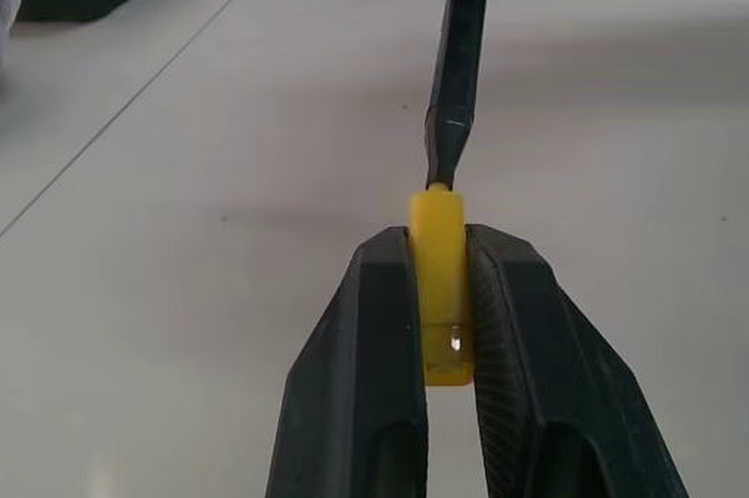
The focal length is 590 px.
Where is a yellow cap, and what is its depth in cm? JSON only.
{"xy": [435, 226], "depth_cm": 9.5}
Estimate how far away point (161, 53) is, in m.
0.391
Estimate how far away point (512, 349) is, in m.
0.066
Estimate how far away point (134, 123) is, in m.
0.331
